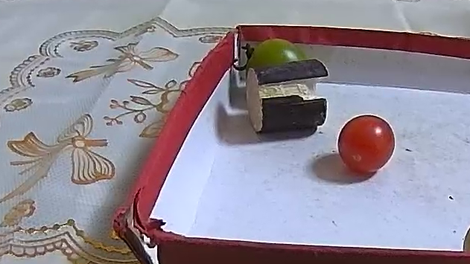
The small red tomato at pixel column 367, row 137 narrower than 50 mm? Yes.
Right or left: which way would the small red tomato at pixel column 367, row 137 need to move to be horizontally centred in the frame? Left.
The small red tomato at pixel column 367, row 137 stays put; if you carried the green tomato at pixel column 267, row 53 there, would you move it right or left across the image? Right.
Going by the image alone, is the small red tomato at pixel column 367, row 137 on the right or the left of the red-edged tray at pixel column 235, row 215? Right.
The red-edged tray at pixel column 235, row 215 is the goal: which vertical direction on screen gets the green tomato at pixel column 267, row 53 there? Down.
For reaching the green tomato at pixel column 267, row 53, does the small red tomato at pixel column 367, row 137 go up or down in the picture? Up.
